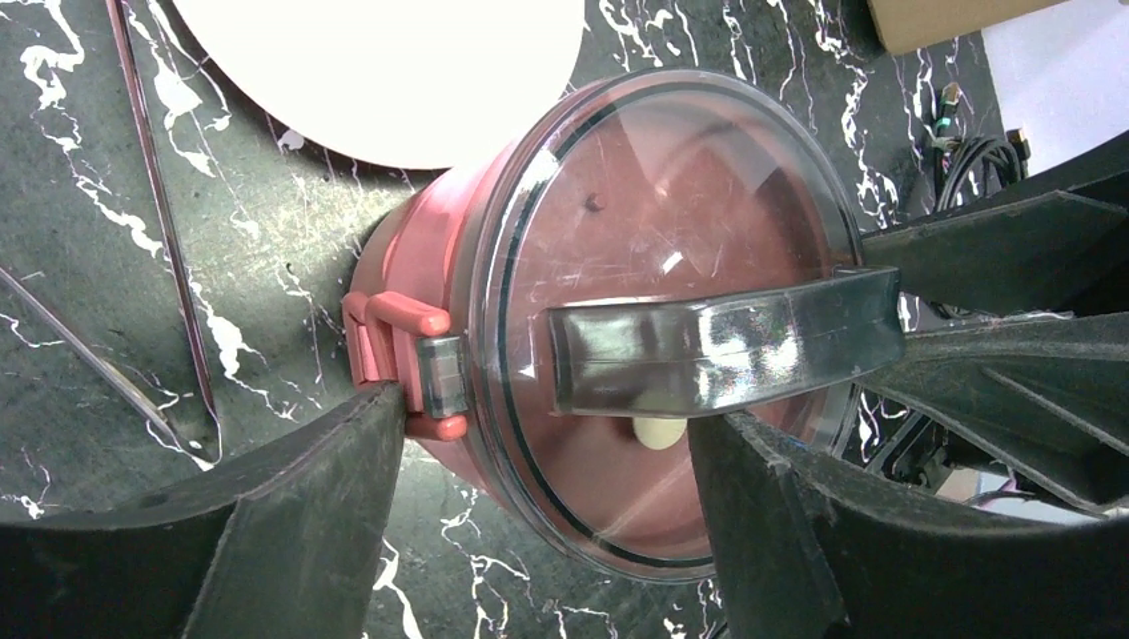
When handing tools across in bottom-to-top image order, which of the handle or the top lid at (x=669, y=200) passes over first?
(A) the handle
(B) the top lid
A

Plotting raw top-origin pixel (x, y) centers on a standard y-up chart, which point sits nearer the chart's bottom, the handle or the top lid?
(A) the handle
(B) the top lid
B

